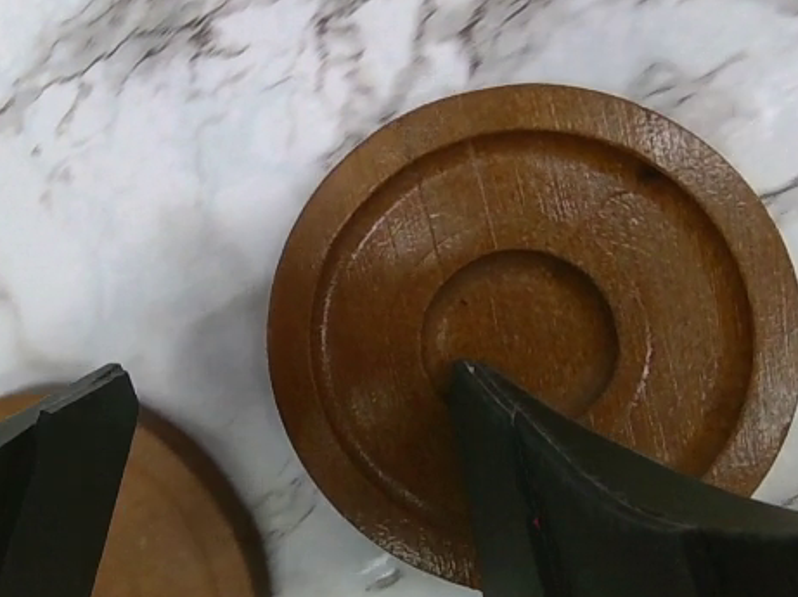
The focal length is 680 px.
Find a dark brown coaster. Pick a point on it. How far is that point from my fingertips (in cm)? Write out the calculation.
Where the fingertips would meet: at (290, 377), depth ≈ 14.9 cm
Dark brown coaster: at (577, 284), depth ≈ 14.3 cm
Forward = object depth - fingertip depth = 14.3 - 14.9 = -0.6 cm
Right of the fingertips ≈ 6.1 cm
Down from the fingertips ≈ -2.0 cm
Distance = √(forward² + right² + down²) = √((-0.6)² + 6.1² + (-2.0)²) = 6.4 cm
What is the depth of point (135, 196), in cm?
17.2
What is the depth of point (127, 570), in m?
0.175
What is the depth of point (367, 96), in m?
0.156
